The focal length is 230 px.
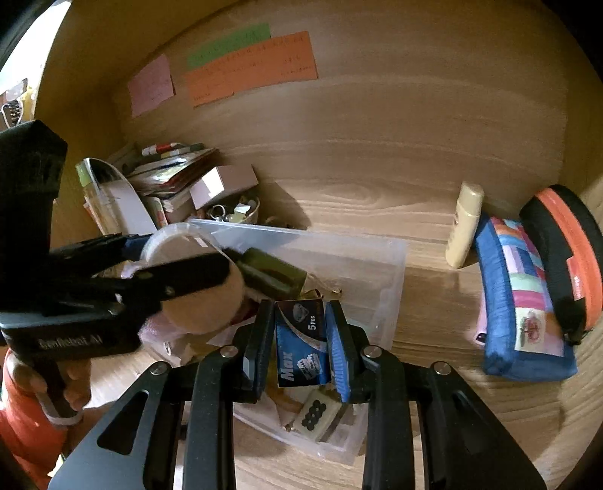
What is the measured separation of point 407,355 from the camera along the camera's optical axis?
0.174 meters

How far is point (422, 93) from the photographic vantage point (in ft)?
0.572

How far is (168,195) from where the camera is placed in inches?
11.55

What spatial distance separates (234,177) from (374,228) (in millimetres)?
201

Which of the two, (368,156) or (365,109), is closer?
(365,109)

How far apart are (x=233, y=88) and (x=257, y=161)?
11.4cm

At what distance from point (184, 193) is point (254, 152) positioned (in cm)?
11.6

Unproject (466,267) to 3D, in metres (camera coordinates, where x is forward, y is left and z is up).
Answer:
(0.231, -0.208, -0.023)

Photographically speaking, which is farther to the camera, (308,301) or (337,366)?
(308,301)

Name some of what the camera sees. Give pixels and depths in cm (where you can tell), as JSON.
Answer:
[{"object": "cream bottle", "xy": [466, 222], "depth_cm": 19.4}, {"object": "small blue box", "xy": [300, 347], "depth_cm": 10.2}, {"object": "blue patchwork pouch", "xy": [520, 302]}, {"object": "orange-and-black case", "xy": [565, 249]}, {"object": "clear plastic bin", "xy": [392, 264]}, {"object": "wooden counter", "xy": [377, 196], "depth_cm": 27.6}]

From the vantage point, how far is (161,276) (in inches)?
3.65

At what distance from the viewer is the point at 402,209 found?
271 mm

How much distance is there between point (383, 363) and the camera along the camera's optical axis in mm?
70

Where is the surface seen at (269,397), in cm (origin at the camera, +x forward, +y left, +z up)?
(12.6, 1.8, -9.5)

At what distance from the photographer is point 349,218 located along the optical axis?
312mm

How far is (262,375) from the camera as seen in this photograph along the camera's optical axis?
7.3 centimetres

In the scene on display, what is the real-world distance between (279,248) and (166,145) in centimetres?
28.2

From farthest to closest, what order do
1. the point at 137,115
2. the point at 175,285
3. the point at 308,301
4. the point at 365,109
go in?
the point at 137,115
the point at 365,109
the point at 308,301
the point at 175,285
